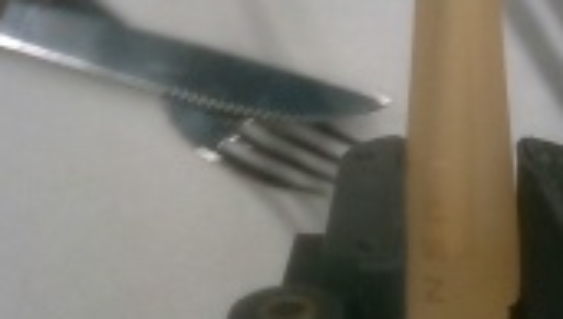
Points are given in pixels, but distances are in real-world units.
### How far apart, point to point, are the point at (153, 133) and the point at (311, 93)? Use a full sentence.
The point at (153, 133) and the point at (311, 93) are 1.7 inches apart.

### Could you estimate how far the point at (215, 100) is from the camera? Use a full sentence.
The camera sees the point at (215, 100) at a depth of 7.4 inches.

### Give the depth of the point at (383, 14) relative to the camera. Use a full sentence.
The picture puts the point at (383, 14) at a depth of 7.9 inches.

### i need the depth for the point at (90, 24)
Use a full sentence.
In camera coordinates, the point at (90, 24) has a depth of 7.9 inches.

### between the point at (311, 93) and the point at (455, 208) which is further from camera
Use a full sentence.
Of the pair the point at (311, 93) and the point at (455, 208), the one farther out is the point at (311, 93).

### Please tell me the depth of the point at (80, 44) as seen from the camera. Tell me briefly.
The point at (80, 44) sits 7.9 inches from the camera.

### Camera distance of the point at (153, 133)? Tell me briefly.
The depth of the point at (153, 133) is 7.7 inches.

